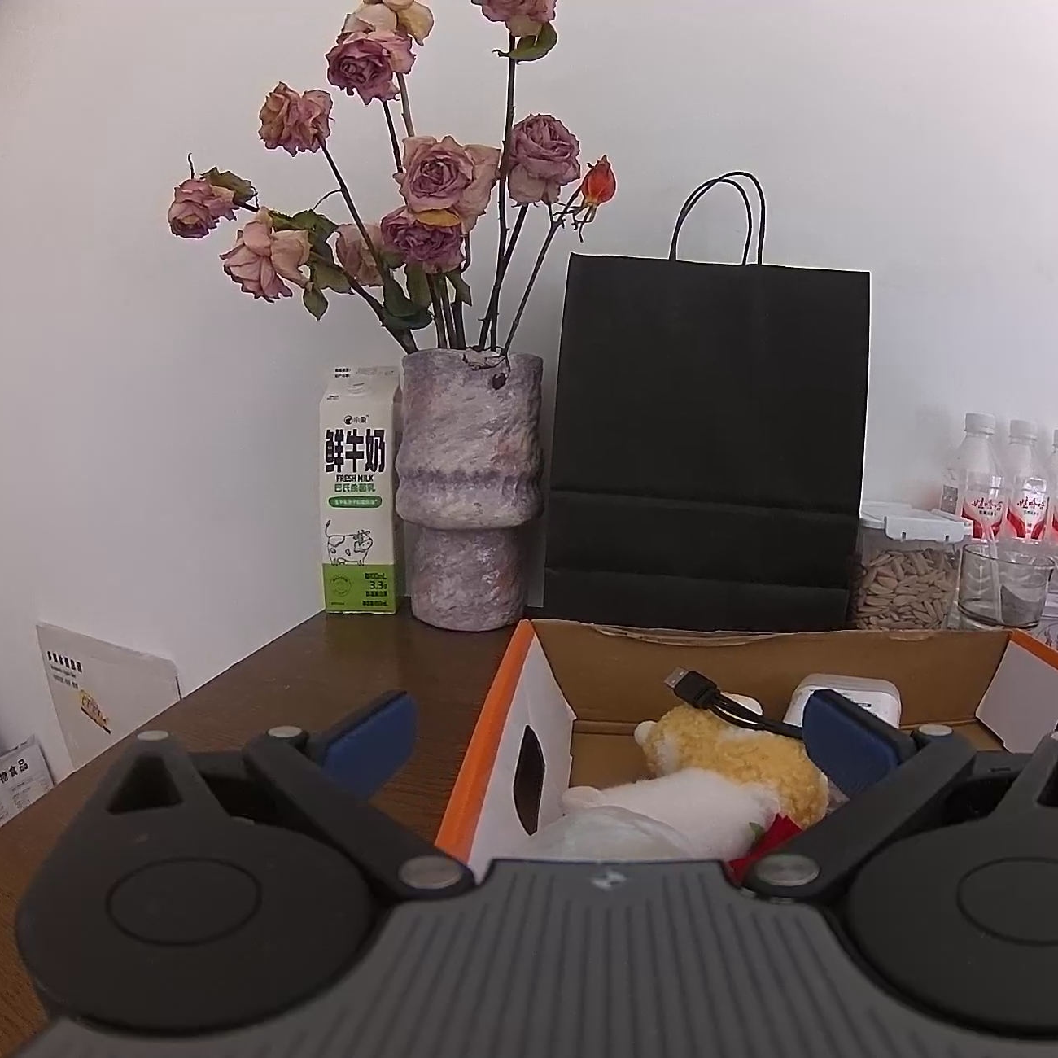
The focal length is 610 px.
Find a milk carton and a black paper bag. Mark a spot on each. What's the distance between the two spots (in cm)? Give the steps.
Milk carton: at (360, 496), depth ≈ 52.4 cm
Black paper bag: at (705, 439), depth ≈ 47.5 cm
Difference in the image plane ≈ 30.7 cm
Depth difference = 52.4 − 47.5 = 4.9 cm
Total distance = √(difference in the image plane² + depth difference²) = √(30.7² + 4.9²) = 31.1 cm
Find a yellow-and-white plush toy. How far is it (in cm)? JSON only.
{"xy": [739, 765], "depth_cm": 23.0}
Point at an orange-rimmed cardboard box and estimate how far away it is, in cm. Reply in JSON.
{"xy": [501, 708], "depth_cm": 24.3}
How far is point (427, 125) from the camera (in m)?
0.538
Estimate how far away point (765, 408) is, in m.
0.465
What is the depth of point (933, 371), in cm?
54.6
